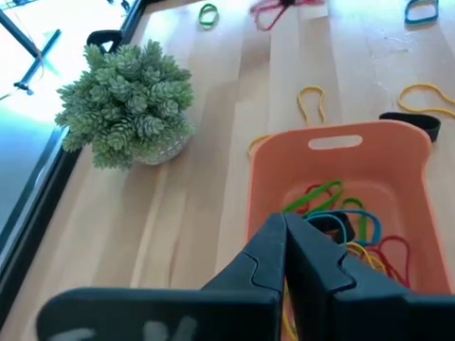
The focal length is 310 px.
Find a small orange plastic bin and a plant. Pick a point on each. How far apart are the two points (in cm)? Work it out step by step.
Small orange plastic bin: pixel (376, 166), depth ~ 29.6 cm
Plant: pixel (127, 100), depth ~ 30.6 cm
Gap in the image plane ~ 25.4 cm
Depth gap = 30.6 - 29.6 = 1.0 cm
Distance = sqrt(gap in the image plane**2 + depth gap**2) = sqrt(25.4**2 + 1.0**2) = 25.4 cm
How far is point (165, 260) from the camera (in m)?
0.326
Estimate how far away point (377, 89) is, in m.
0.382
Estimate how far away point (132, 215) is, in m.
0.371
